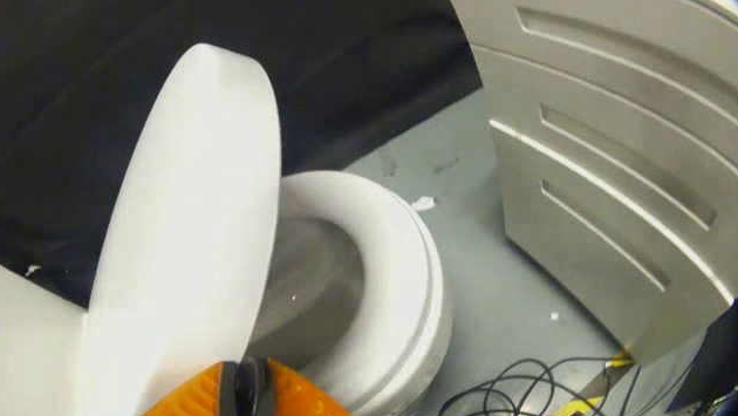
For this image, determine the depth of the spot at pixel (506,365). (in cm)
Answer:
66.6 centimetres.
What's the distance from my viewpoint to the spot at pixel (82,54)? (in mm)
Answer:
660 millimetres.
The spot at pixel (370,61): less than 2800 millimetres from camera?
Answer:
Yep.
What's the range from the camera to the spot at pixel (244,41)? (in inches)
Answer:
35.0 inches.
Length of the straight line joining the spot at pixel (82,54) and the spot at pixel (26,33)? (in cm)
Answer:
17.7 centimetres.
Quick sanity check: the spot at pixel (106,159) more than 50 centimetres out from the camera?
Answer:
Yep.
